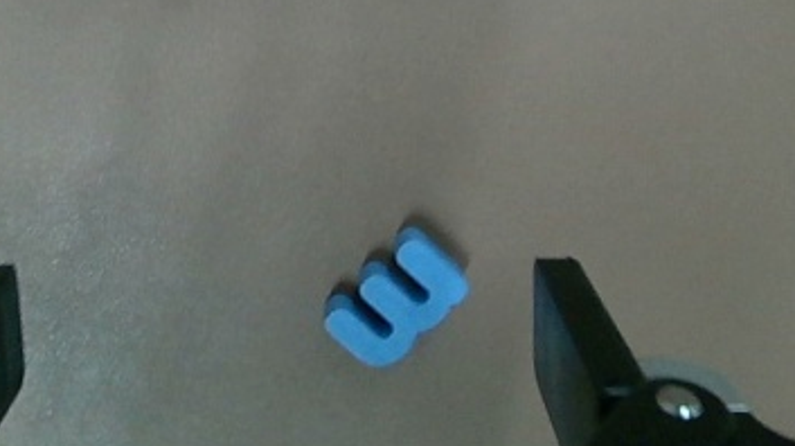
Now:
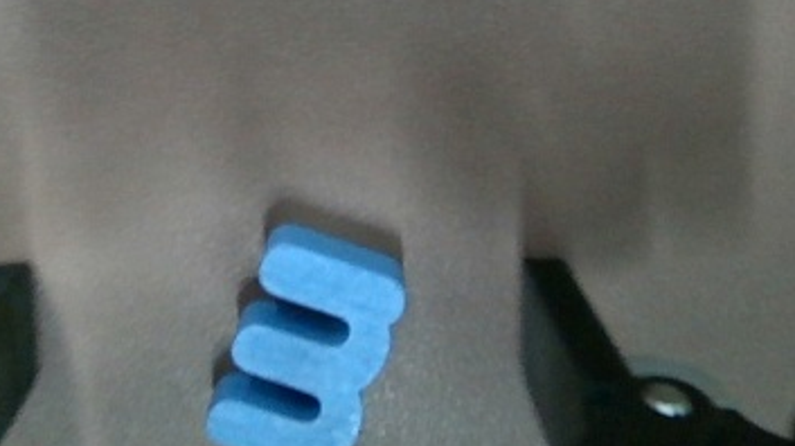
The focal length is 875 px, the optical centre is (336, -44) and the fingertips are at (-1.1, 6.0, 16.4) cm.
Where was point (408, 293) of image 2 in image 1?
[469, 289]
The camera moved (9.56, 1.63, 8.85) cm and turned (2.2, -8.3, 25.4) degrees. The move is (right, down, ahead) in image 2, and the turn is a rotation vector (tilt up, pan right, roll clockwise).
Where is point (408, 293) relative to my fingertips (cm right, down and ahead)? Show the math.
Same point in image 1: (469, 289)
Lens distortion: small
Corrected for the turn = (469, 289) rotated by (-2.2, 8.3, -25.4) degrees = (749, 219)
Shift in x = 749 - 408 = 341 px
Pixels from centre = 749 - 336 = 413 px
Depth = (focal length * move right - pixels from centre * move ahead) / shift = (875 * 9.56 - 413 * 8.85) / 341 = (8365 - 3655.05) / 341 = 4709.95 / 341 = 13.8 cm
Right of the camera = (x - centre x) * depth / focal length = (408 - 336) * 13.8 / 875 = 1.1 cm
Down from the camera = (y - centre y) * depth / focal length = (293 - (-44)) * 13.8 / 875 = 5.3 cm
From the fingertips = (right, down, depth) - fingertips = (1.1, 5.3, 13.8) - (-1.1, 6.0, 16.4) = (2.2, -0.7, -2.6) cm
Would closing now pinch that exact spot? maybe
